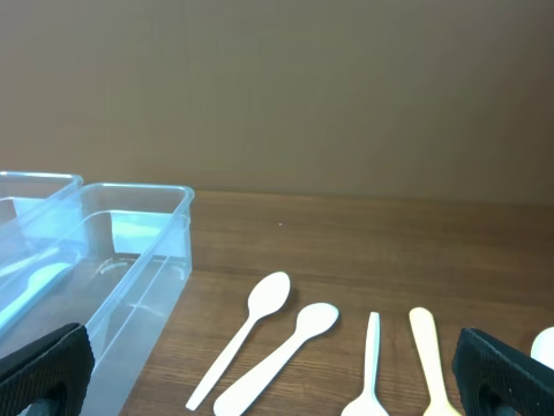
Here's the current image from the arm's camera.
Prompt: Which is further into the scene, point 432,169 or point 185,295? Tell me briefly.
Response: Probably point 432,169.

